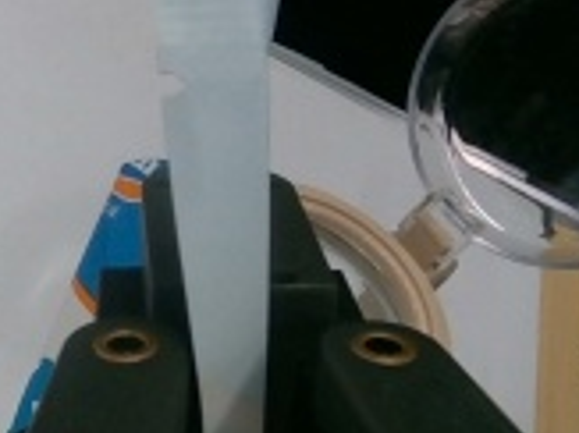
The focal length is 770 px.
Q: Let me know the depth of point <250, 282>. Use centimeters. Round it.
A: ~8 cm
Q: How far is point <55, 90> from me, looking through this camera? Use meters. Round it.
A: ~0.35 m
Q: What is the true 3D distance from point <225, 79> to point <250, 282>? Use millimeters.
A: ~21 mm
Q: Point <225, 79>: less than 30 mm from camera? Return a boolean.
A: False
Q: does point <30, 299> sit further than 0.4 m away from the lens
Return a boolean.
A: False
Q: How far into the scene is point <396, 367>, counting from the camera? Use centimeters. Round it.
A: ~8 cm
